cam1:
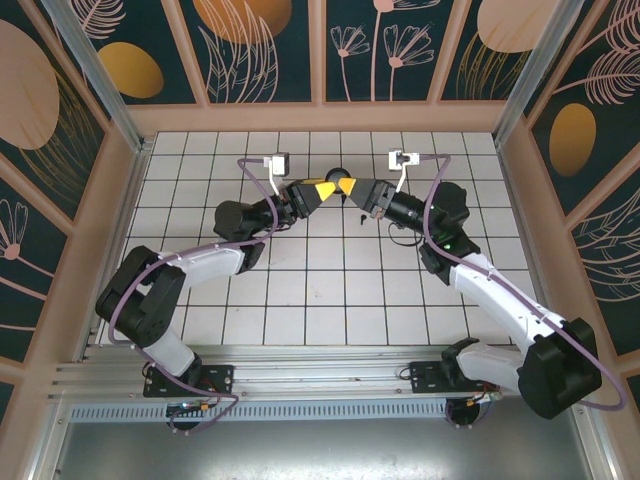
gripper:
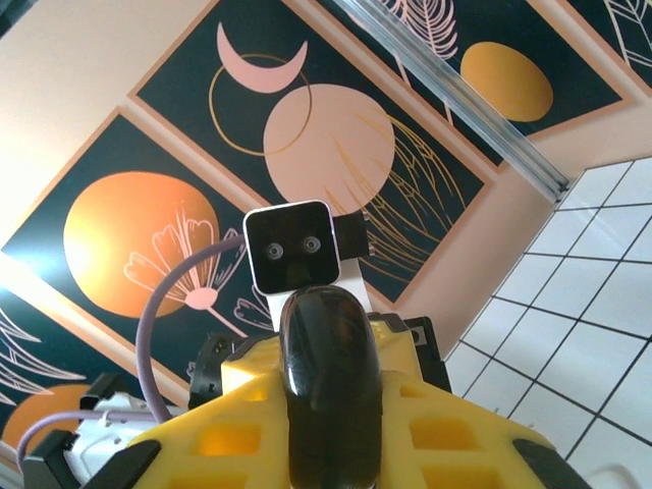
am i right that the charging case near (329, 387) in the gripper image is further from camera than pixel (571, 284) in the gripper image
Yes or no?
no
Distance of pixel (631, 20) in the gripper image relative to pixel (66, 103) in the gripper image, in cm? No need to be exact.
85 cm
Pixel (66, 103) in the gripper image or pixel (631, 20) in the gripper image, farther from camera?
pixel (66, 103) in the gripper image
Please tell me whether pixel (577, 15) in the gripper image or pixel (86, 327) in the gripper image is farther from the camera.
pixel (86, 327) in the gripper image
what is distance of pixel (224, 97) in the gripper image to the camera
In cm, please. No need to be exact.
73 cm
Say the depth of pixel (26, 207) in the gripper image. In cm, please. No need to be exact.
69 cm
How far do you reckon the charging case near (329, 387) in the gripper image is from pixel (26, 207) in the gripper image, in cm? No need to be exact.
81 cm
